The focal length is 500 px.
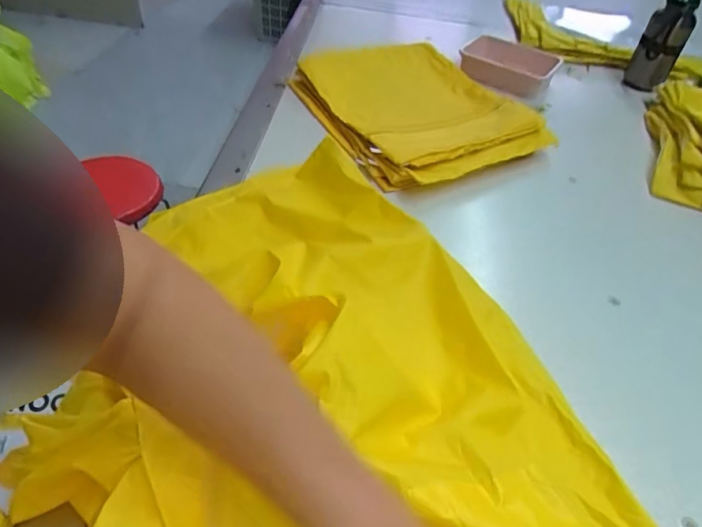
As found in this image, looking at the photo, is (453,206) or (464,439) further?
(453,206)

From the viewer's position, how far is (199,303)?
286 mm

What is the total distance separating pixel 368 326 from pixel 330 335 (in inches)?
2.12

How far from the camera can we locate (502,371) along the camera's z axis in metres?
0.464

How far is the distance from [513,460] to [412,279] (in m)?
0.190

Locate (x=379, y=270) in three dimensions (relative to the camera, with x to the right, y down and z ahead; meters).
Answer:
(0.028, 0.007, 0.498)

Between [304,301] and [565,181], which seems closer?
[304,301]

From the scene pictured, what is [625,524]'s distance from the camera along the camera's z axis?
381 millimetres

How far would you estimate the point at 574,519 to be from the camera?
14.74 inches

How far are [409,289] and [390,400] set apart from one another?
0.136 meters

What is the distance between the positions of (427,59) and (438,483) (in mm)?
783

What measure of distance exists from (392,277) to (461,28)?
1.067 m

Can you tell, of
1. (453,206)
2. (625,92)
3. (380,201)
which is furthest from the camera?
(625,92)

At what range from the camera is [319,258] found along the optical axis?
1.653 ft

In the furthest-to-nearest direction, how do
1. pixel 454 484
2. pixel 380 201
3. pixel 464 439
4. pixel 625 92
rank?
pixel 625 92 > pixel 380 201 > pixel 464 439 > pixel 454 484

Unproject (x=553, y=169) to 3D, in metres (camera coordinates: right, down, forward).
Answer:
(0.303, -0.141, 0.755)

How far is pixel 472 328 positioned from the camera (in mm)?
493

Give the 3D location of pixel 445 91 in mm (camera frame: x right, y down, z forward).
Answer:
(165, -302, 885)

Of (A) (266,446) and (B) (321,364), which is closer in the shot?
(A) (266,446)

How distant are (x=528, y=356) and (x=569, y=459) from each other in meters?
0.107

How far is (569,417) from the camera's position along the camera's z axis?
1.491ft

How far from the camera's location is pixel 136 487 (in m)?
0.334

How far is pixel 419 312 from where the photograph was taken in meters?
0.486
